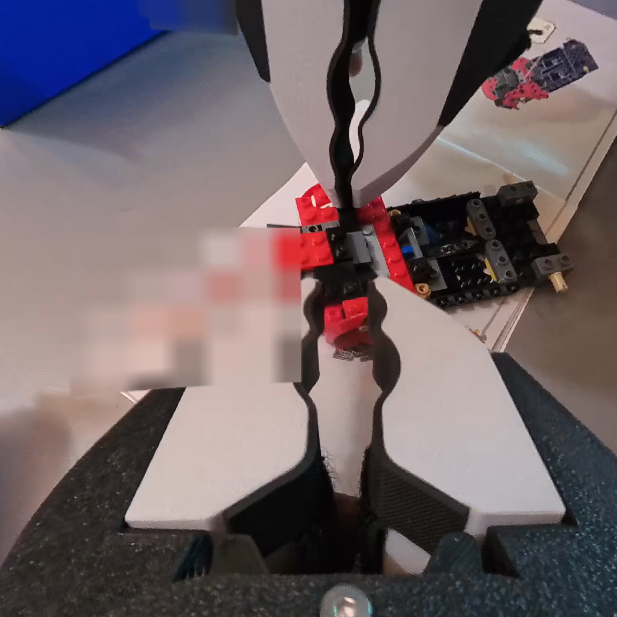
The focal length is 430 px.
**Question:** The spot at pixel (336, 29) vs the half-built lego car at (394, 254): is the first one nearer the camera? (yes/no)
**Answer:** Yes.

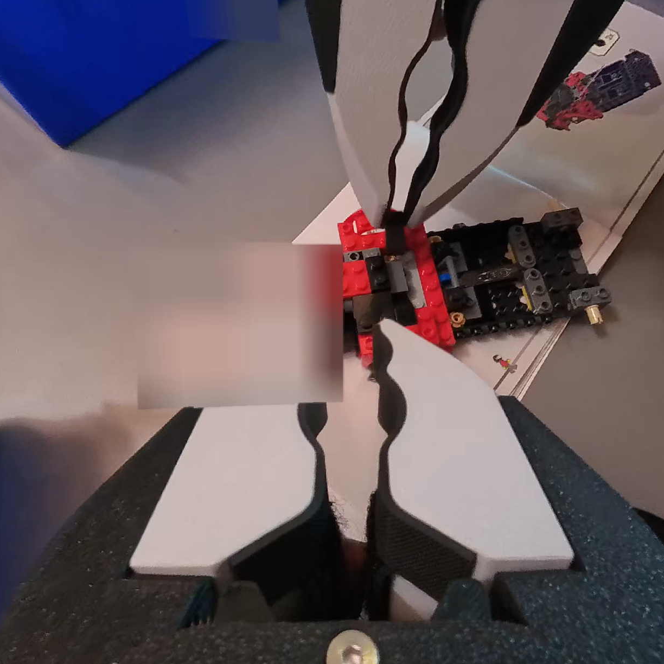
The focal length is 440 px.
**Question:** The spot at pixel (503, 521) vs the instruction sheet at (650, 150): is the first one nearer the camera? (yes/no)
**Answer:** Yes.

